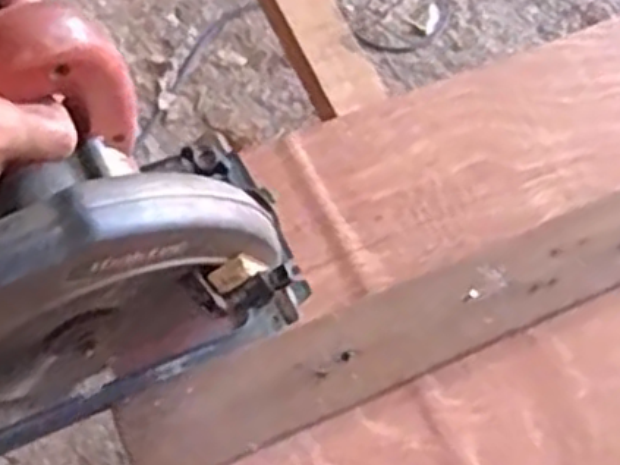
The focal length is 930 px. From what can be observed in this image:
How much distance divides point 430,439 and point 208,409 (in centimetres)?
12.8

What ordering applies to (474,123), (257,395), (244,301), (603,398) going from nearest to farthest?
(244,301) → (257,395) → (603,398) → (474,123)

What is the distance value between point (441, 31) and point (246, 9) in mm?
347

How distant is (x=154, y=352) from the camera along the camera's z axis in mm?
522

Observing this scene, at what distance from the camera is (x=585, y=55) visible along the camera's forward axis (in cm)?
67.4

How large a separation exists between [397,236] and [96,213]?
0.903ft

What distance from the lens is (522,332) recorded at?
1.865 feet

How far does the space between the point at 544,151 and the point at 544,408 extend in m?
0.177

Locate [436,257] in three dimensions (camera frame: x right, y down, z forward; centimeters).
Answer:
(7.7, 1.5, 58.3)

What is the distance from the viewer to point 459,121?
631mm

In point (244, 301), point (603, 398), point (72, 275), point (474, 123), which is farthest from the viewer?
point (474, 123)

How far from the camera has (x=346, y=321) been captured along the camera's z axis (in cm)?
53.5

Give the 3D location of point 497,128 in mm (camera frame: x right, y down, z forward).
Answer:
(124, -70, 636)

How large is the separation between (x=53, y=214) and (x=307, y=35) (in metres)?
0.355

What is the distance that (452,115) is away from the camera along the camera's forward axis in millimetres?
633

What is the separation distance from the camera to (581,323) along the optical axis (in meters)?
0.579

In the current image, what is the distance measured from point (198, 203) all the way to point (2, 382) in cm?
14.1

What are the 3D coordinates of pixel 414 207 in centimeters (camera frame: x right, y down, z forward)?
(6.5, -1.6, 59.8)

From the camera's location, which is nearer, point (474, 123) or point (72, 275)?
point (72, 275)

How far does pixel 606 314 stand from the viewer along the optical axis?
1.923 ft

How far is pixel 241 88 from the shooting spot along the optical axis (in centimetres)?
157.1

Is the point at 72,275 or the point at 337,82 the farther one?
the point at 337,82
